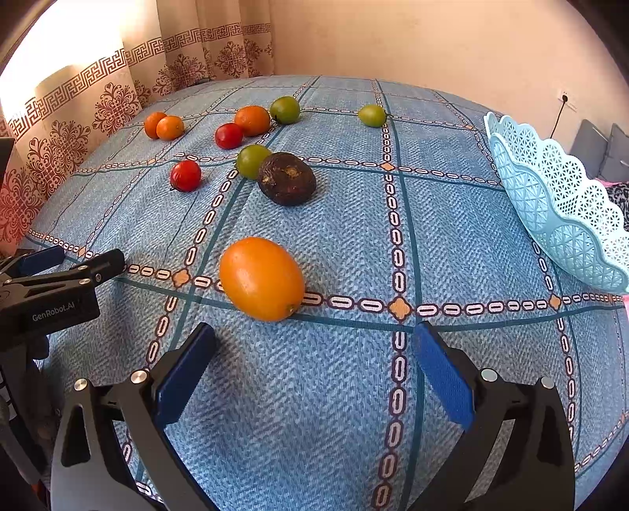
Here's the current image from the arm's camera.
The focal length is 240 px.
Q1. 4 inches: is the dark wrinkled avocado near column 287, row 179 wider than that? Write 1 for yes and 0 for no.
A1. 0

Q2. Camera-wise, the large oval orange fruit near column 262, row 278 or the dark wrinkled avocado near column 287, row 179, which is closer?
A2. It looks like the large oval orange fruit is nearer.

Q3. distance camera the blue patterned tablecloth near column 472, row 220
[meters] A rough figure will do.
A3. 0.15 meters or so.

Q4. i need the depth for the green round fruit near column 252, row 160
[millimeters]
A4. I'd say 167 millimeters.

